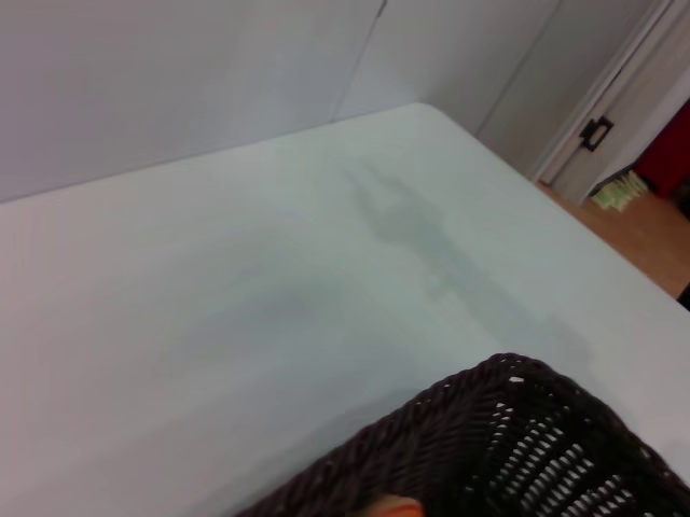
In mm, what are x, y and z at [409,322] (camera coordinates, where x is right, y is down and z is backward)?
(55, 47, -503)

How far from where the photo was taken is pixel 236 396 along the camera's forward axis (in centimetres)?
39.9

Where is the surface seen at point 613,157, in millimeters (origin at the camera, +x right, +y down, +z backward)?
(598, -225, -1437)

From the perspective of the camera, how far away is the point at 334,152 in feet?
2.10

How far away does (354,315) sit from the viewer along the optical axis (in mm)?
487

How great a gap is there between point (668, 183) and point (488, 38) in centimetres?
109.0

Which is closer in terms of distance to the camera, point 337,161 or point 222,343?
point 222,343

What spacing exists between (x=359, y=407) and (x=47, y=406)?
0.608ft

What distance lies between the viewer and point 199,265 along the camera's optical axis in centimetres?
46.6

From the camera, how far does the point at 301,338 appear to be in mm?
452

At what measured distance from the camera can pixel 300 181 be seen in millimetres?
584

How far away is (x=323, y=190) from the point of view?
1.927ft

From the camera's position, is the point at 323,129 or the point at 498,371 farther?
the point at 323,129

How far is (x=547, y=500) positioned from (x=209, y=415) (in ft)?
0.67

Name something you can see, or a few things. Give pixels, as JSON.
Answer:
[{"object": "bread", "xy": [395, 506]}]

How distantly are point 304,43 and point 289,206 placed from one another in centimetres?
13.4

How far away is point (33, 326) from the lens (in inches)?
15.11

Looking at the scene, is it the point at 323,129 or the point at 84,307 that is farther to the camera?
the point at 323,129
